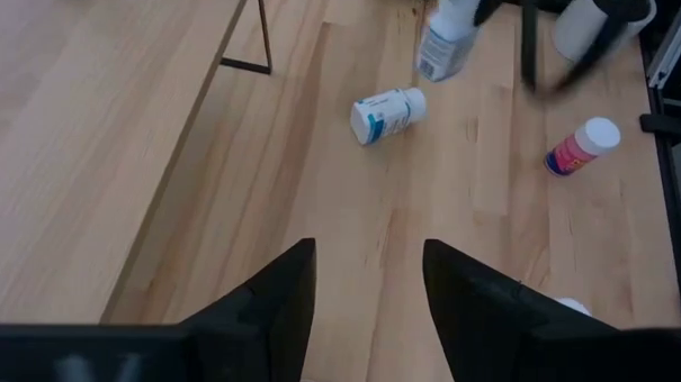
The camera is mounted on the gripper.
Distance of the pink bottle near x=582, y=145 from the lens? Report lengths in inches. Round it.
15 in
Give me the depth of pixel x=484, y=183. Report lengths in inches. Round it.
17 in
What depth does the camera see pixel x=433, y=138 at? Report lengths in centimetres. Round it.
46 cm
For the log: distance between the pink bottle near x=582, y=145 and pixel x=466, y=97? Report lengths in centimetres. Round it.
15 cm
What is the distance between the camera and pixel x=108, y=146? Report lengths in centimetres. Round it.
26 cm
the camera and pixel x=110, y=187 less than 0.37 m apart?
yep
